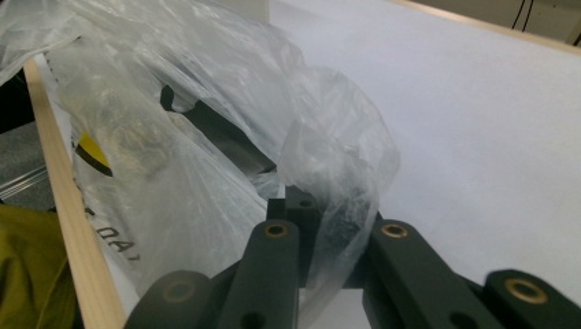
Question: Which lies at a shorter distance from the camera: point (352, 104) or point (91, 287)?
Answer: Point (91, 287).

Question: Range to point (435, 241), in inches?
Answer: Around 8.1in.

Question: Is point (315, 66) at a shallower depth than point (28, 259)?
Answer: No.

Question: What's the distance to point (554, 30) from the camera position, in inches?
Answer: Around 45.6in.

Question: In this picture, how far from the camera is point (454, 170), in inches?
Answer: Around 9.6in.

